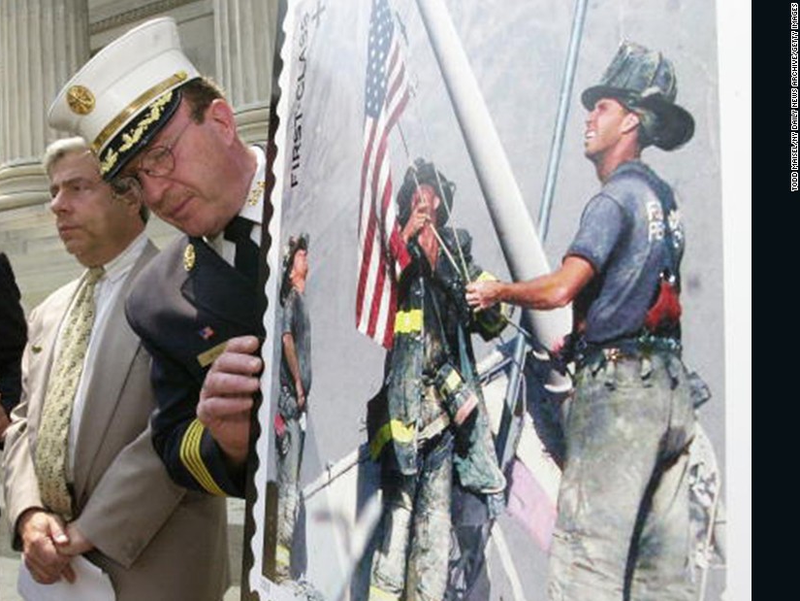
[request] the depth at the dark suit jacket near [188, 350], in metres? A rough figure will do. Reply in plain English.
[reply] Close to 2.5 m.
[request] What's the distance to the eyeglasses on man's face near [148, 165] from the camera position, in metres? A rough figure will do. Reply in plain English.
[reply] It's about 2.5 m away.
